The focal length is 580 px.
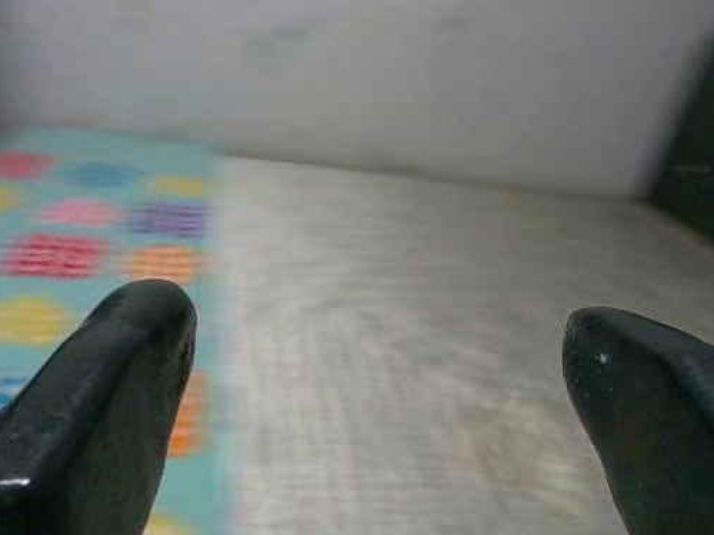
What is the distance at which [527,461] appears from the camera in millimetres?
638

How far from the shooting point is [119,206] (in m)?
0.99

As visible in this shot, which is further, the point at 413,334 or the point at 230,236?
the point at 230,236

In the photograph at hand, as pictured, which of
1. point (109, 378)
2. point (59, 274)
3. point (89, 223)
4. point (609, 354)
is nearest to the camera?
point (109, 378)

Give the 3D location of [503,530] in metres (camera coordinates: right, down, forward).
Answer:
(0.139, 0.250, 0.549)

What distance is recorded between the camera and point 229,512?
50.8 centimetres

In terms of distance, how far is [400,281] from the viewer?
96.0 centimetres

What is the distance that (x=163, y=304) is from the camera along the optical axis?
0.09 meters

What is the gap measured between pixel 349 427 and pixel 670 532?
1.905ft

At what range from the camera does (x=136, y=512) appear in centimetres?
7.7

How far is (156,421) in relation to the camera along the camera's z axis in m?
0.08

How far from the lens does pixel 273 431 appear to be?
60.6 centimetres

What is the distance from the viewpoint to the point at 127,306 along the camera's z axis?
3.38 inches

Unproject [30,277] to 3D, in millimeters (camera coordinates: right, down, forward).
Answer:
(-434, 13, 766)

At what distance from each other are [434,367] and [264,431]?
0.26 meters

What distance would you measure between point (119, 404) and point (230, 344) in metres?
0.67

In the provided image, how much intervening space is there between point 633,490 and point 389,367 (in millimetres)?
671

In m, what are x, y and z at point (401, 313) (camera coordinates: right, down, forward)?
(0.068, 0.068, 0.871)

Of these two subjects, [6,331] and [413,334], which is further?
[413,334]

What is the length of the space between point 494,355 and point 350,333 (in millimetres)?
204

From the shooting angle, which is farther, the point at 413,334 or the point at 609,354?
the point at 413,334

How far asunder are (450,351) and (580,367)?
721mm

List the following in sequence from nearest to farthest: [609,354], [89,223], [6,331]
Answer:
[609,354]
[6,331]
[89,223]
